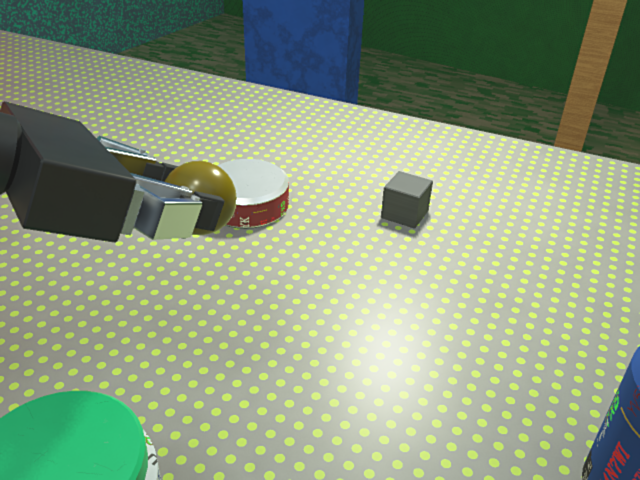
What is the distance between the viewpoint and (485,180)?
2.328ft

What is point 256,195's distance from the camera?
0.60m

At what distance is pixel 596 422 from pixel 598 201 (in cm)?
30.8

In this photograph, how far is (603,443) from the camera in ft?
1.22

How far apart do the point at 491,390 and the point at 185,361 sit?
8.97 inches

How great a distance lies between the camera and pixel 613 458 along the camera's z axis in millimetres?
359

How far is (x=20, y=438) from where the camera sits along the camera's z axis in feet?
0.97

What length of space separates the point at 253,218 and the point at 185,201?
0.909 feet

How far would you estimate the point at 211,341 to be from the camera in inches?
19.57

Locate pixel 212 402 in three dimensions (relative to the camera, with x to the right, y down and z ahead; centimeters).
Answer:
(-7.6, 11.5, 44.9)

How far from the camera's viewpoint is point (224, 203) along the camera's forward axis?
38.3cm

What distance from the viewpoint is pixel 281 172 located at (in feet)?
2.10

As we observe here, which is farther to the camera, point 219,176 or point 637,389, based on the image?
point 219,176

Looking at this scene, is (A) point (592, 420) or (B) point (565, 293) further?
(B) point (565, 293)

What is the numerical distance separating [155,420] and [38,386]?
0.09 m

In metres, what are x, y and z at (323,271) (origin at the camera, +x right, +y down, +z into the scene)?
(0.003, 0.028, 0.571)

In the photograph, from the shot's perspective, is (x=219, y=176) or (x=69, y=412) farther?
(x=219, y=176)
